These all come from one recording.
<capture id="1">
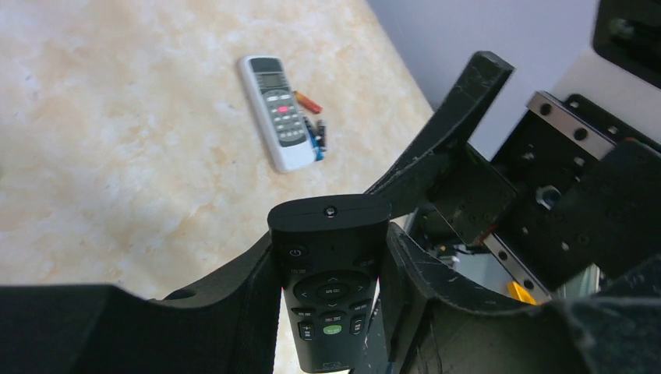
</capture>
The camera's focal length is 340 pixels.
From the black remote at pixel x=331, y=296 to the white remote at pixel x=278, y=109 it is 28.8 centimetres.
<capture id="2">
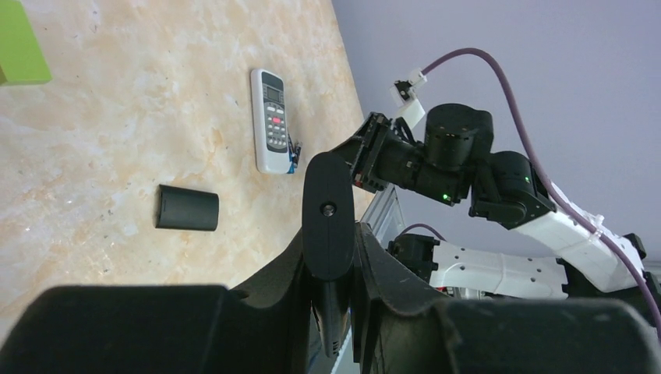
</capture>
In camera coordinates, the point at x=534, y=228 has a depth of 40.2 centimetres.
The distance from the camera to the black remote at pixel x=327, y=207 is 9.8 centimetres.
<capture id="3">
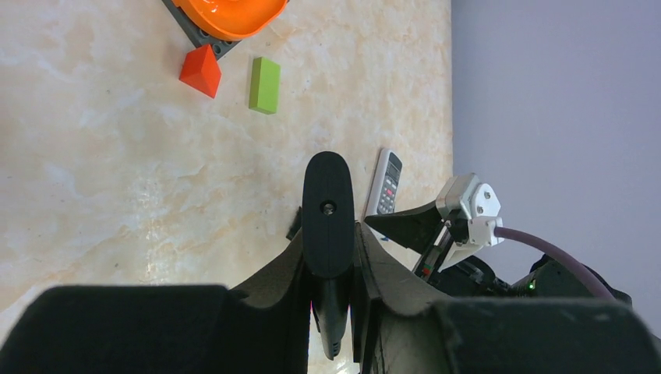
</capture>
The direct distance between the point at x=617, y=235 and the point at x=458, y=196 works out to 62.9 centimetres.
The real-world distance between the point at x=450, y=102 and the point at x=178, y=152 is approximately 65.9 centimetres.
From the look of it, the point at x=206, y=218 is 29.7 centimetres from the camera.
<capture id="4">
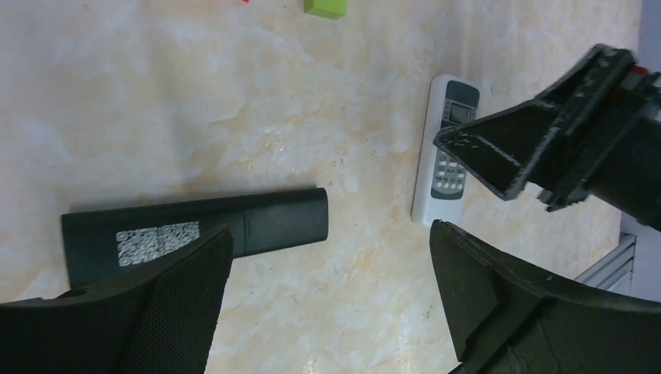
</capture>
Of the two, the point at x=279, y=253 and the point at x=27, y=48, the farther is the point at x=279, y=253.
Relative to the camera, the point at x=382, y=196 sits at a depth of 28.5 centimetres.
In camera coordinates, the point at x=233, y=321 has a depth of 23.0 centimetres.
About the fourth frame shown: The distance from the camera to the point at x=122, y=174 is 18.2 centimetres.
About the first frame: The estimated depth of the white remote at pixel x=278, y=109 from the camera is 37.6 centimetres.
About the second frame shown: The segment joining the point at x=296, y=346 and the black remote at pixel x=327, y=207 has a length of 4.1 centimetres.
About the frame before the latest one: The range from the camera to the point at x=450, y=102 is 77.7 centimetres.
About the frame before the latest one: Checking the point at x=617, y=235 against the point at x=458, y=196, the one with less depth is the point at x=458, y=196.
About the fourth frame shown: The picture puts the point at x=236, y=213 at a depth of 20.6 centimetres.
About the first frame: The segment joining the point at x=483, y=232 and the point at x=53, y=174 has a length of 29.4 centimetres.
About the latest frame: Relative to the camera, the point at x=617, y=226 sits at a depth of 58.8 centimetres.
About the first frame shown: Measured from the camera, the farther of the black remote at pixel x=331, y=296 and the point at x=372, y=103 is the point at x=372, y=103.
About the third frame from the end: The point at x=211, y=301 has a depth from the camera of 3.6 centimetres.
